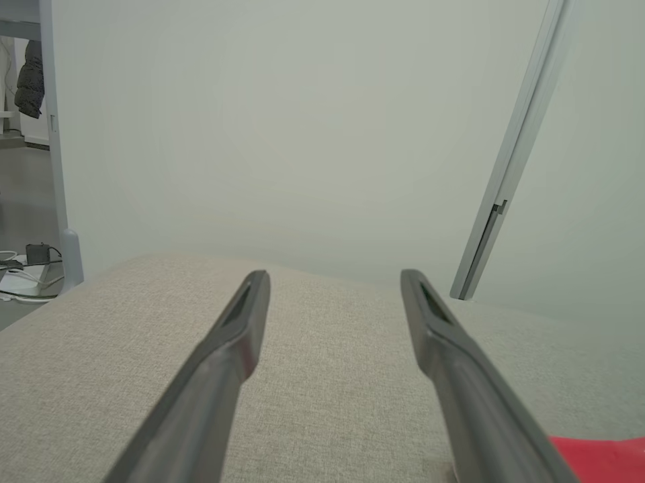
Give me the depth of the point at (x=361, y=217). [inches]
It's 28.6 in away.

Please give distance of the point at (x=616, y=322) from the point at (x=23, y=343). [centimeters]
Approximately 111.7 cm.

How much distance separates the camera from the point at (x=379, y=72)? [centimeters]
Around 61.8 cm.

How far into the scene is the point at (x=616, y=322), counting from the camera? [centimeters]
About 77.5 cm.

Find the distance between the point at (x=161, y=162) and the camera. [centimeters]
It's 70.8 cm away.

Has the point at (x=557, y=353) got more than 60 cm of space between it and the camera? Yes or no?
No

